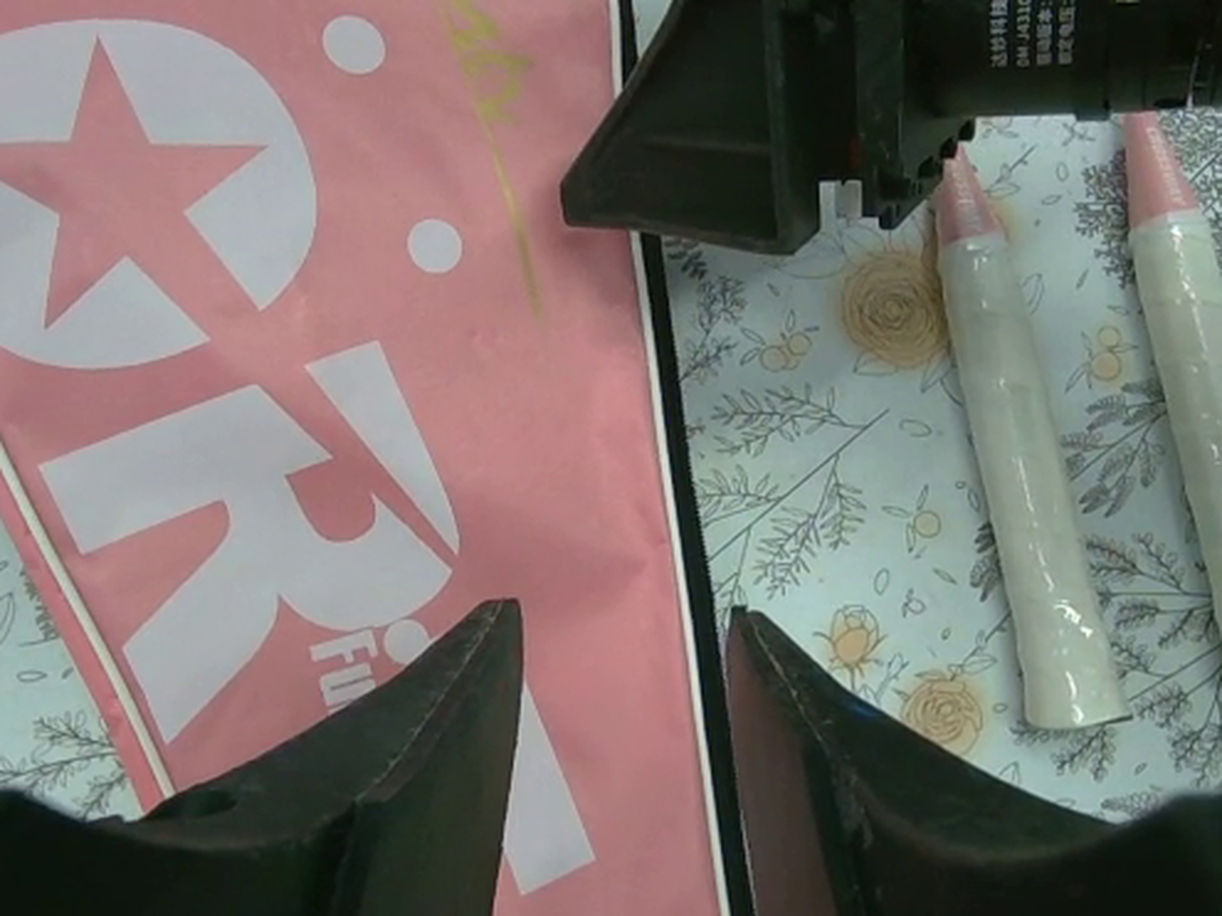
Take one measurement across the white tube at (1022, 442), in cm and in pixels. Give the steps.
Physical span ~ 2.5 cm
Edge pixels: (977, 454), (1056, 434)
Apparent span = sqrt((1056 - 977)**2 + (454 - 434)**2) = 81 px
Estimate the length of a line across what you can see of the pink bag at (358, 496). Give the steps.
Physical span ~ 18.7 cm
Edge pixels: (18, 533), (668, 464)
Apparent span = sqrt((668 - 18)**2 + (533 - 464)**2) = 654 px
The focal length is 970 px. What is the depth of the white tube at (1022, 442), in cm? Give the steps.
Depth = focal length * physical span / apparent span = 970 * 2.5 / 81 = 29.9 cm
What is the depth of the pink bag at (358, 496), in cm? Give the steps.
Depth = focal length * physical span / apparent span = 970 * 18.7 / 654 = 27.7 cm
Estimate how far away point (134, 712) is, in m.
0.272
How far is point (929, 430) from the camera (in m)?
0.334
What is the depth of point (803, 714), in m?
0.100
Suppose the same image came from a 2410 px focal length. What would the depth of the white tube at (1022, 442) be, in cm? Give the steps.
Depth = focal length * physical span / apparent span = 2410 * 2.5 / 81 = 74.4 cm
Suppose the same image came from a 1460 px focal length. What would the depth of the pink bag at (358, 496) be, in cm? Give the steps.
Depth = focal length * physical span / apparent span = 1460 * 18.7 / 654 = 41.7 cm
